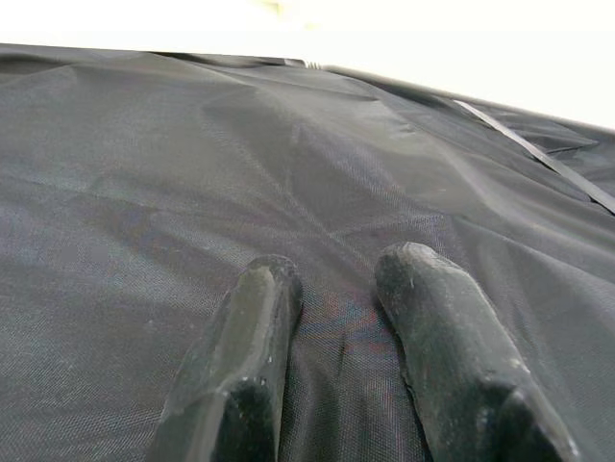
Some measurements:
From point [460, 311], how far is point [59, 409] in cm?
8.3 cm.
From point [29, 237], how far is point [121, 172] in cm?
3.6 cm.
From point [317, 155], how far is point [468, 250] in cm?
6.7 cm.
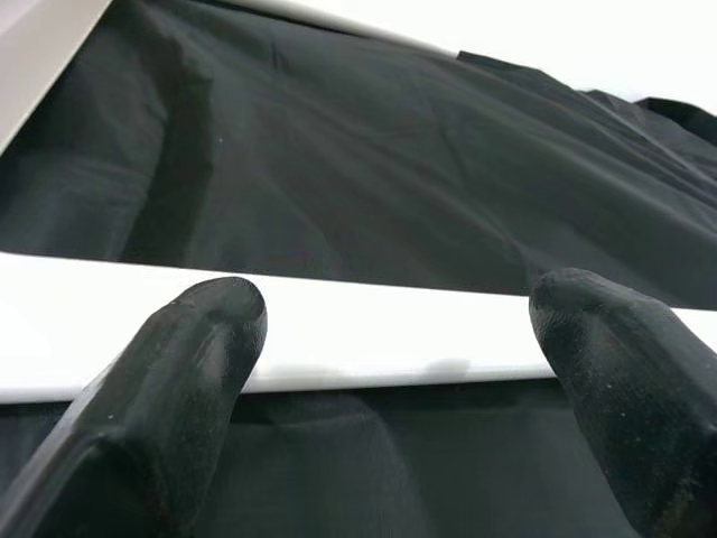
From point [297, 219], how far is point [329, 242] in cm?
2.1 cm.
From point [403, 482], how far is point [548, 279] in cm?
8.7 cm.
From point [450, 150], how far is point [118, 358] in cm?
30.7 cm.
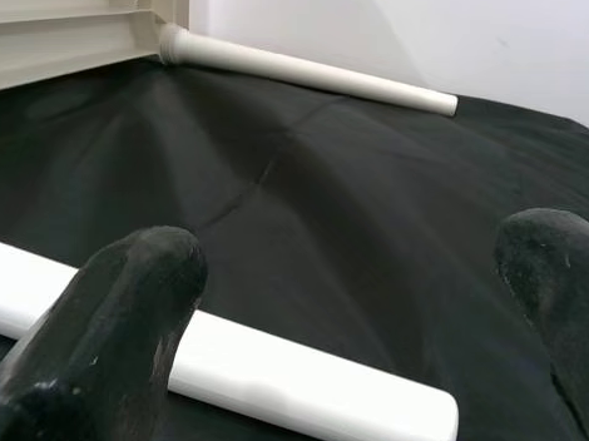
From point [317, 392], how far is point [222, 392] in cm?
3.6 cm.
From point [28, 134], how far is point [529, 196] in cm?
42.0 cm.
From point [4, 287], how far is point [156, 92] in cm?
35.5 cm.
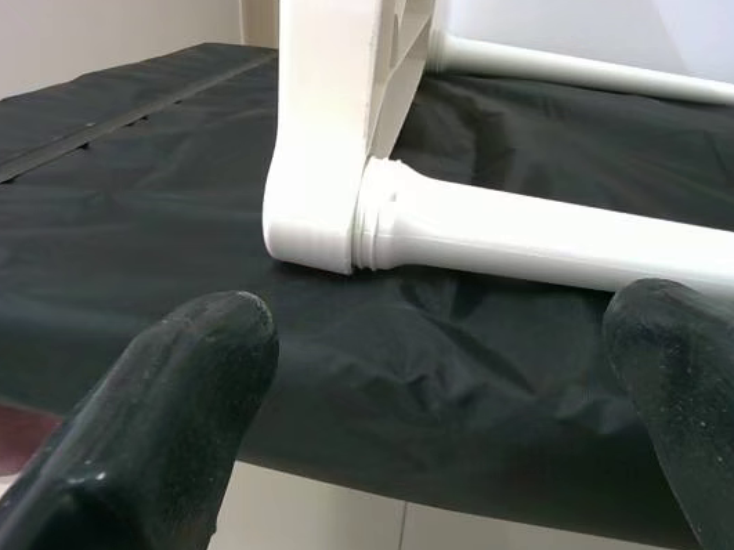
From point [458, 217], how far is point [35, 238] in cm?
17.3 cm.
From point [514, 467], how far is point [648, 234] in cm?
10.2 cm.
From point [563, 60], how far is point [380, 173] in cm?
47.5 cm.
